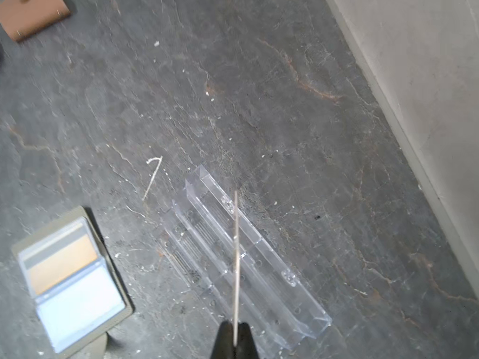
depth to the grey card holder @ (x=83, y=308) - 30.2 centimeters
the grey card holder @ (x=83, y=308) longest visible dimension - 17.6 centimeters
